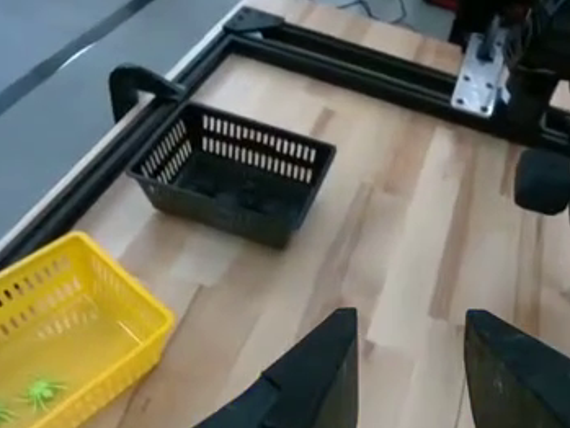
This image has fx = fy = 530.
<question>Is the yellow bin located at (61, 324) out of reach for the gripper fingertips if they can only go 71cm in a straight line? Answer yes or no.</question>
<answer>No</answer>
<question>Which way do you shift the gripper sideways to widen the gap between it and the green spider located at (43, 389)?</question>
<answer>Right</answer>
<question>On the screen, to get to the yellow bin located at (61, 324), which vertical direction does the green spider need to take?</question>
<answer>Up</answer>
<question>If the gripper moves 52cm forward, will its fingertips overshoot the green spider? Answer yes or no.</question>
<answer>Yes</answer>
